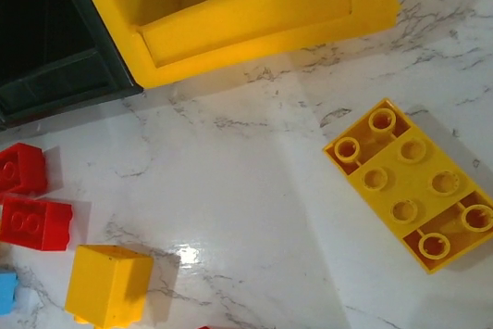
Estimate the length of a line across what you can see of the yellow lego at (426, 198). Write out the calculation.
Actual size ≈ 6.2 cm
Edge pixels: (358, 121), (470, 248)
Apparent size = sqrt((470 - 358)^2 + (248 - 121)^2) = 169 px
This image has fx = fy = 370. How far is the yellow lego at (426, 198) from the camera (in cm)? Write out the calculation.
Depth = focal length * actual size / apparent size = 370 * 6.2 / 169 = 13.6 cm
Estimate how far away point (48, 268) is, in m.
0.26
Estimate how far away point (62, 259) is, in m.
0.25
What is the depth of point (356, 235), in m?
0.16
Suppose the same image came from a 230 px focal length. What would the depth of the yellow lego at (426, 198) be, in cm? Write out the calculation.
Depth = focal length * actual size / apparent size = 230 * 6.2 / 169 = 8.4 cm
